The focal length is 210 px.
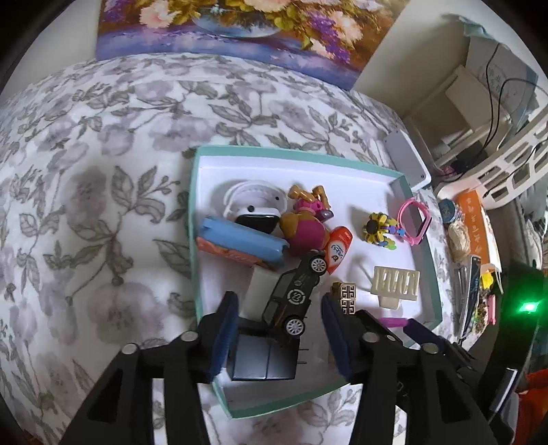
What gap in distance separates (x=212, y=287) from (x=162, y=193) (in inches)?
3.98

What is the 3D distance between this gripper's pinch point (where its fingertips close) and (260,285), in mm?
24

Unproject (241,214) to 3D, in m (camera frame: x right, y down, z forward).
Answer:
(-0.027, -0.020, 0.159)

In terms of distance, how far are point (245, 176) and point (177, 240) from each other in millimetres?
93

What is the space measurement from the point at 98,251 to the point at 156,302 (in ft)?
0.242

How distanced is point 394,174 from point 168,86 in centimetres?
35.3

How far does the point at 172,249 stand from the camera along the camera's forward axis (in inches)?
6.48

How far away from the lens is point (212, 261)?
0.171 m

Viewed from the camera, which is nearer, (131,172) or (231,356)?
(231,356)

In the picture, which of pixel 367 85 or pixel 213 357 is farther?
pixel 367 85

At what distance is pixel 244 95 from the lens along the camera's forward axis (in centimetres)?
25.0

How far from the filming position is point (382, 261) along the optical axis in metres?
0.236

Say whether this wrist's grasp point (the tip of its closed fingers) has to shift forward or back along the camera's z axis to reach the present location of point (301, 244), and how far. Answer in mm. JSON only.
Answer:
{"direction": "forward", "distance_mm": 39}

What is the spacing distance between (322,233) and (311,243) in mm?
14

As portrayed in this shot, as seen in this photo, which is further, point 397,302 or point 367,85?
point 367,85

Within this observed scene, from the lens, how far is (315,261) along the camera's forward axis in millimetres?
139

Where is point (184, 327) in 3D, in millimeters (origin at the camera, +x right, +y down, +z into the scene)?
(-75, 70, 149)

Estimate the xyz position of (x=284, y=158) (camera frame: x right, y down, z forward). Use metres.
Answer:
(0.007, -0.087, 0.210)

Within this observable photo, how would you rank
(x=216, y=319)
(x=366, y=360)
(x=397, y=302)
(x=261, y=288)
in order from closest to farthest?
(x=366, y=360) < (x=216, y=319) < (x=261, y=288) < (x=397, y=302)

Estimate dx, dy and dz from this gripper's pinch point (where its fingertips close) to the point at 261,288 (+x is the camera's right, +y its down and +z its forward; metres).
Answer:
(-0.011, 0.000, 0.021)

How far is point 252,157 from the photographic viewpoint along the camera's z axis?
7.85 inches

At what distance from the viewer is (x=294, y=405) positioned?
0.128m

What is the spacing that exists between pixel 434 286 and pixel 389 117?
41.6 centimetres

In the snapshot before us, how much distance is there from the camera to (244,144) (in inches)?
8.71

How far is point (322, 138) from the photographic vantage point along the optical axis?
272 millimetres

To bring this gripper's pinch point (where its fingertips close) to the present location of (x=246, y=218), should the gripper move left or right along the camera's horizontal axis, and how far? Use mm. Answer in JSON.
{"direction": "left", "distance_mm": 24}

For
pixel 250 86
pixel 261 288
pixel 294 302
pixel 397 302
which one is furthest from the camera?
pixel 250 86
